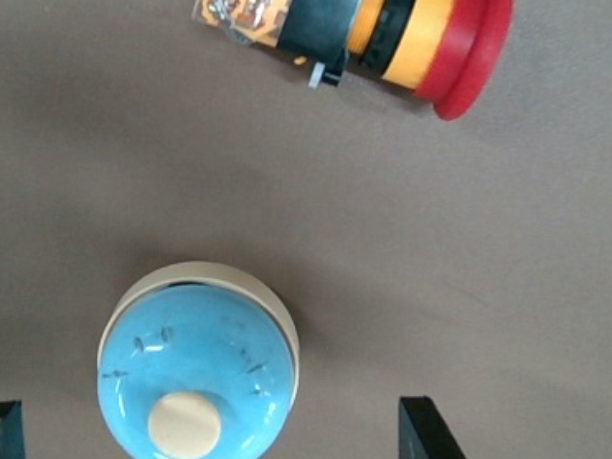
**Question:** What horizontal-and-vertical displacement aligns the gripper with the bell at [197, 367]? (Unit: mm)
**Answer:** 4 millimeters to the left; 6 millimeters up

